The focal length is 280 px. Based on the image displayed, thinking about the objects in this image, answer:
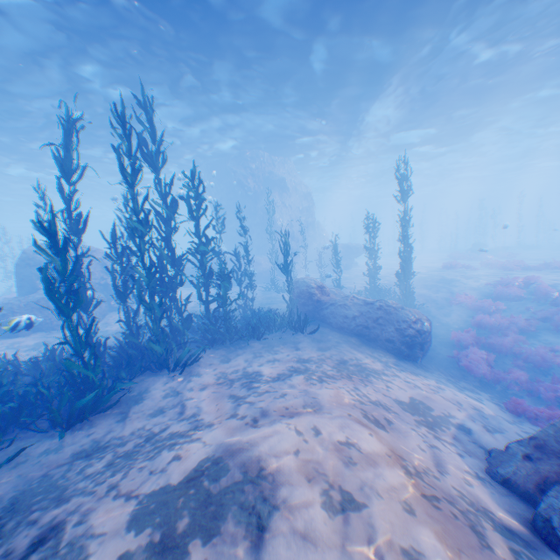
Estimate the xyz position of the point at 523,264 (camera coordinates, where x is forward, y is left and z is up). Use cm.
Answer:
(2184, -1901, 119)

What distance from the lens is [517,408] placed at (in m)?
8.19

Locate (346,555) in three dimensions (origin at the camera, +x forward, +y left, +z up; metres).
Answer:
(2.38, -0.56, -2.33)

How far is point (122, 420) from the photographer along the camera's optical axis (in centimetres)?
605

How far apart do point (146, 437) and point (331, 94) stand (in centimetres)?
2041

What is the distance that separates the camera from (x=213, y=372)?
8109 mm

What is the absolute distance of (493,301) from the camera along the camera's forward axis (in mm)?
16594

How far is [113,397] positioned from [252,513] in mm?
6001

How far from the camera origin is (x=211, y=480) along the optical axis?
3072mm

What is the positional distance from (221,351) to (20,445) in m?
5.30

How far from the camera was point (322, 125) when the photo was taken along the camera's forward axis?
74.4ft

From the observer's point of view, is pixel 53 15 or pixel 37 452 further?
pixel 53 15

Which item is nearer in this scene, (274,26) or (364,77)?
(274,26)

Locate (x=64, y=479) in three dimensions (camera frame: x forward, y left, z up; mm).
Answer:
(4215, 3247, -2996)

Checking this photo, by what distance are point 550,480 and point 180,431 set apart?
20.0ft

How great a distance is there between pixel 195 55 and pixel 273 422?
1625 cm

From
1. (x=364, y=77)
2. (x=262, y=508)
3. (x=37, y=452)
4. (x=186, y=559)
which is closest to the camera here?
(x=186, y=559)

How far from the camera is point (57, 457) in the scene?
4996mm

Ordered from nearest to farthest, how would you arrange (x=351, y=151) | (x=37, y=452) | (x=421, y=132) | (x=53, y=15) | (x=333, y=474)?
(x=333, y=474) < (x=37, y=452) < (x=53, y=15) < (x=421, y=132) < (x=351, y=151)

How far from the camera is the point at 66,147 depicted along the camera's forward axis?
7.60m

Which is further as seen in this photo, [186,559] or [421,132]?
[421,132]

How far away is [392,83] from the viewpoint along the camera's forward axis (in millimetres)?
17234

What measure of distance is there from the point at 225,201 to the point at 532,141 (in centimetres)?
3544
